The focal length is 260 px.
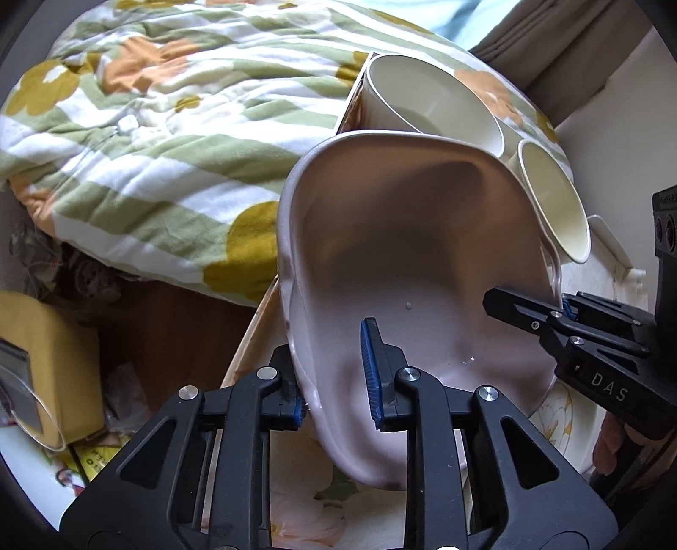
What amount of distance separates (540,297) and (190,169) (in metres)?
0.406

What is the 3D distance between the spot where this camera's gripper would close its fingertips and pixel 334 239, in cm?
4.6

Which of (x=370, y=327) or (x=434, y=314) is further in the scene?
(x=434, y=314)

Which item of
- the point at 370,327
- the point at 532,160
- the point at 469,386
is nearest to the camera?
the point at 370,327

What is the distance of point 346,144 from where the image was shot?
99 mm

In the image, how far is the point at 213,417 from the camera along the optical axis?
6.2 cm

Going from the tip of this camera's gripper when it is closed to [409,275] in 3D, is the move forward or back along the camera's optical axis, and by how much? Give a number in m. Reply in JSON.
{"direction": "forward", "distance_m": 0.021}

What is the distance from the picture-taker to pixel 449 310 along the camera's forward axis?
152 millimetres

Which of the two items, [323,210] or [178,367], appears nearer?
[323,210]

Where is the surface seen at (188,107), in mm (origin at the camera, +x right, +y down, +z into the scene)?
(-278, -283, 368)

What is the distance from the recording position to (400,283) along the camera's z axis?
149 mm

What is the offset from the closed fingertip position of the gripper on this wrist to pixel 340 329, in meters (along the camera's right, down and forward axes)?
(0.002, 0.001, 0.001)

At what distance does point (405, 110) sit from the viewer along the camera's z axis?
18.4 cm

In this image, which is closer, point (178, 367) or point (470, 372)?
point (470, 372)

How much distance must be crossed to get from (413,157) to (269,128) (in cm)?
32.6

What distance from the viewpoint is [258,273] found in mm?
348

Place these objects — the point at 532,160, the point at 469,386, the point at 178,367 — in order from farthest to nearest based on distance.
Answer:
1. the point at 178,367
2. the point at 532,160
3. the point at 469,386

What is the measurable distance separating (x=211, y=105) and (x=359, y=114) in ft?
1.297

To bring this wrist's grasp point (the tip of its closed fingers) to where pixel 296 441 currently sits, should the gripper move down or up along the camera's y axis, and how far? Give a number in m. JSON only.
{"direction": "down", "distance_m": 0.059}

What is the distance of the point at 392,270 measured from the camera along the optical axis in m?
0.150

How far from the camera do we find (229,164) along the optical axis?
0.331 metres

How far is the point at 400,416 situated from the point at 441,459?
2.1 centimetres

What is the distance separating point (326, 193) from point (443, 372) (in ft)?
0.396

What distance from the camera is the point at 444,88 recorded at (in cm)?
16.7

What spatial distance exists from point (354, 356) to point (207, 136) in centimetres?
37.6

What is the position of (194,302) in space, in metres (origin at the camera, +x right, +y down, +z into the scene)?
(-0.446, 0.133, 0.717)

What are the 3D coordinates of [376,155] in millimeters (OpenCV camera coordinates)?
(17, -46, 109)
